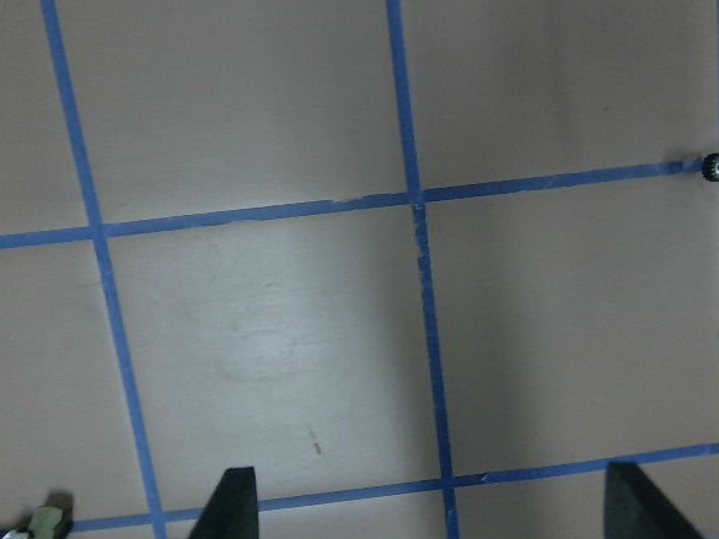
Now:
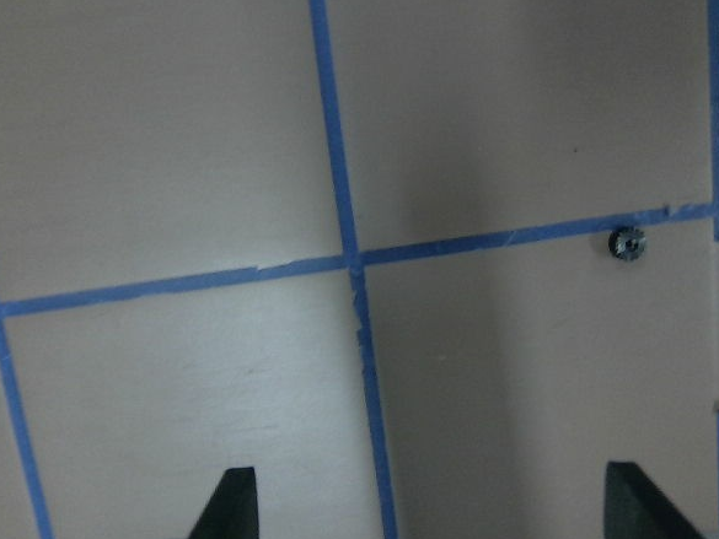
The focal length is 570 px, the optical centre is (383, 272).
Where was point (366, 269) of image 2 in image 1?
[427, 205]
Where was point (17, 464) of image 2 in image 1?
[113, 370]
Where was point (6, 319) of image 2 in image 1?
[110, 239]
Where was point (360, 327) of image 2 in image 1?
[421, 255]
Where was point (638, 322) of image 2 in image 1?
[655, 258]
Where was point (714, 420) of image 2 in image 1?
out of view
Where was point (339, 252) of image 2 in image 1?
[404, 190]
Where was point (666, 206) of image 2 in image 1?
[681, 160]
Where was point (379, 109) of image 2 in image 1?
[444, 67]
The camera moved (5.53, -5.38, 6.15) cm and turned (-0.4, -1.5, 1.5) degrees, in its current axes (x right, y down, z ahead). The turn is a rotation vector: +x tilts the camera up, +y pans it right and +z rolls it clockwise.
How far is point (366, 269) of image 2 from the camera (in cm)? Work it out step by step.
In image 1: (427, 205)
Lens distortion: small
With the camera's turn undone = (427, 205) rotated by (0.4, 1.5, -1.5) degrees = (440, 199)
Disparity in x = 440 - 366 = 74 px
Pixels from centre = 440 - 383 = 57 px
Depth = (focal length * move right - pixels from centre * move ahead) / disparity = (570 * 5.53 - 57 * 6.15) / 74 = (3152.1 - 350.55) / 74 = 2801.55 / 74 = 37.9 cm
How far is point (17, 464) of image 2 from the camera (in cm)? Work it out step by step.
In image 1: (113, 370)
Lens distortion: small
With the camera's turn undone = (113, 370) rotated by (0.4, 1.5, -1.5) degrees = (134, 372)
Disparity in x = 134 - 17 = 117 px
Pixels from centre = 134 - 383 = -249 px
Depth = (focal length * move right - pixels from centre * move ahead) / disparity = (570 * 5.53 - (-249) * 6.15) / 117 = (3152.1 - (-1531.35)) / 117 = 4683.45 / 117 = 40.0 cm
